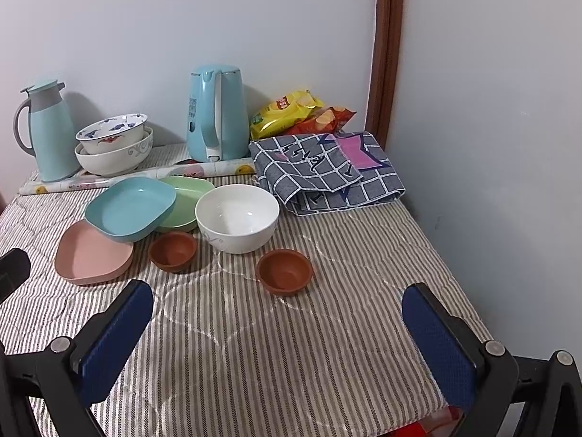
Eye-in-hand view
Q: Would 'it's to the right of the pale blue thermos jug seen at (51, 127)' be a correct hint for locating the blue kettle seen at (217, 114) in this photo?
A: yes
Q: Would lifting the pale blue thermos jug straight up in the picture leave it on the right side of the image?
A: no
